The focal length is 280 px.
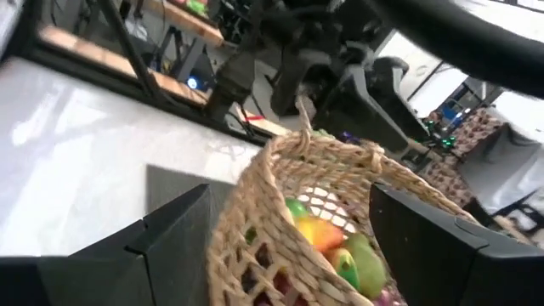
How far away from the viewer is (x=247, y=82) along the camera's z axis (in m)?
0.586

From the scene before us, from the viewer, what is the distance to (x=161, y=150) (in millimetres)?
486

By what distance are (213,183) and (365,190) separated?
264mm

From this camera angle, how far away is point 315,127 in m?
0.257

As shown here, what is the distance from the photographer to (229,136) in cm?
67.7

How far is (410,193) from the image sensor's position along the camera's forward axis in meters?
0.415

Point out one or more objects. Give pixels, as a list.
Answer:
- basket (289, 204)

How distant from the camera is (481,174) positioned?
4.444 meters

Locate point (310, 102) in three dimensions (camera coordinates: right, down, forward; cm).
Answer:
(3.6, -4.4, 24.2)

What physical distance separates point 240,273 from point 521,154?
5503 millimetres

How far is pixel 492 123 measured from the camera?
4.443 meters

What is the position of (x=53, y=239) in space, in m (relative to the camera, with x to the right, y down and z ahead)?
(-0.218, 0.087, 0.276)

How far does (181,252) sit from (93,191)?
1.093 feet

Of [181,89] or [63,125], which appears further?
[181,89]

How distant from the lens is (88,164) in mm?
373

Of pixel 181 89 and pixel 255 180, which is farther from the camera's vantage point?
pixel 181 89

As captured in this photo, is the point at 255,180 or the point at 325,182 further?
the point at 325,182

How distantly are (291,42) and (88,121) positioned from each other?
355 millimetres
